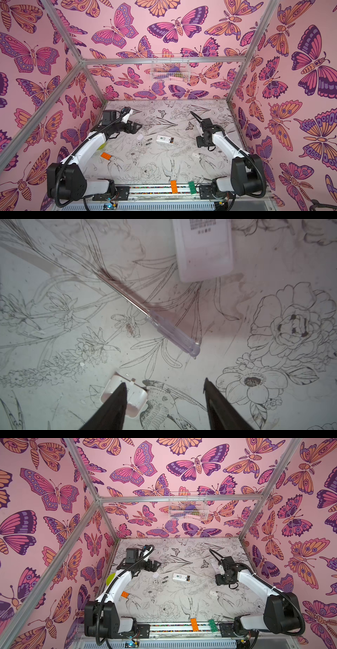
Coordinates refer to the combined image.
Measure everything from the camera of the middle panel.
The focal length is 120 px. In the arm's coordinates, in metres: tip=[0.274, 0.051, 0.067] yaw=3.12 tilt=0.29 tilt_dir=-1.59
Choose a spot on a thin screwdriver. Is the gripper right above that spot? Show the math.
Thin screwdriver: pixel (155, 318)
Where the gripper would land: (164, 354)
Error right in the picture ≈ -0.012 m
Error up in the picture ≈ 0.044 m
Picture right, in the arm's axes = (cos(yaw), sin(yaw)) = (cos(3.12), sin(3.12)) = (-1.000, 0.022)
Picture up, in the arm's axes = (-sin(yaw), cos(yaw)) = (-0.022, -1.000)
Move = error right × picture right + error up × picture up = -0.012 × (-1.000, 0.022) + 0.044 × (-0.022, -1.000) = (0.011, -0.044) m
Goal = tip + move = (0.274, 0.051) + (0.011, -0.044) = (0.285, 0.007) m
Distance to move = √(0.011² + (-0.044)²) = 0.045 m
Lined up (within 0.02 m)? 0.045 ≥ 0.02, so no
